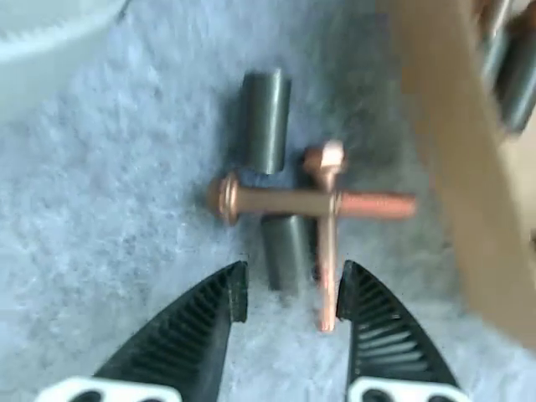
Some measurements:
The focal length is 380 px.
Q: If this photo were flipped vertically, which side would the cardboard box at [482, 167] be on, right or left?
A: Right.
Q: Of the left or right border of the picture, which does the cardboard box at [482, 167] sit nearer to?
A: Right.
